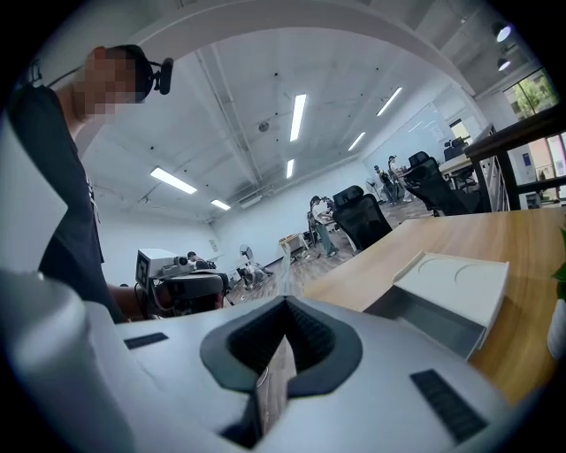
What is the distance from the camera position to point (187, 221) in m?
3.861

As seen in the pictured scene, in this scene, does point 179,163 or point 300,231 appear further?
point 300,231

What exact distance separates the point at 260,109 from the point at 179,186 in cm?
229.9

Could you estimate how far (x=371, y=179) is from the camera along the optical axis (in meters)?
5.227

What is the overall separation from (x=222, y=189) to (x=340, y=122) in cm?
464.7

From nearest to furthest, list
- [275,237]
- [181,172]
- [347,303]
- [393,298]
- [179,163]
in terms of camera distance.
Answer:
[393,298]
[347,303]
[179,163]
[181,172]
[275,237]

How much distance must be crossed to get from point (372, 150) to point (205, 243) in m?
7.752

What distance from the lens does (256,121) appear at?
8.243 ft

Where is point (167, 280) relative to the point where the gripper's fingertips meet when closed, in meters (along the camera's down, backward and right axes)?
(0.029, -0.062, -0.182)

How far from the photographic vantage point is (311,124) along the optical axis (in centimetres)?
335.2

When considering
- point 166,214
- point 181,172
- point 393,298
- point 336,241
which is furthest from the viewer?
point 336,241

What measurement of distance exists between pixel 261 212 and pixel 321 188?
2.636 m

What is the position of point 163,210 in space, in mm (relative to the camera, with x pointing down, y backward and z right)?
(-515, -2742, -3136)

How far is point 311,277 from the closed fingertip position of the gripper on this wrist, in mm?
2716

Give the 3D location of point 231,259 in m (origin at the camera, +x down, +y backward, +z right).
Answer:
(1.156, -4.907, -2.046)

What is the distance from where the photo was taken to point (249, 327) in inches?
2.37

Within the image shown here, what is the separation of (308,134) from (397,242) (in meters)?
4.503

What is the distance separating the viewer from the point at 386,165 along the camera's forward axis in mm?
4424

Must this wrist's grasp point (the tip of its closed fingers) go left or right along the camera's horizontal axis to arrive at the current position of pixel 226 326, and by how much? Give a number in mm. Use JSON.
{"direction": "left", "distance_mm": 21}

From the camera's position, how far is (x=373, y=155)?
475.7 centimetres

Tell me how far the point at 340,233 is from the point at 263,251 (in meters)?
3.067

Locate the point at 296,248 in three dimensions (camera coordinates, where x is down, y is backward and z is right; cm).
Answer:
(68.8, -494.9, 47.6)

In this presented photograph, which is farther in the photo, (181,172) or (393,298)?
(181,172)

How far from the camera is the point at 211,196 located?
13.134ft

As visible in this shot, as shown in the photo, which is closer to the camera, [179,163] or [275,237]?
[179,163]

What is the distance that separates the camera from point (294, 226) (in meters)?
5.072

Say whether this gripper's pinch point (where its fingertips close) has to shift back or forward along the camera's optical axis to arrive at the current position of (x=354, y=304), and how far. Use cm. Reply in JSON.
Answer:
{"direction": "forward", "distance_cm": 26.7}
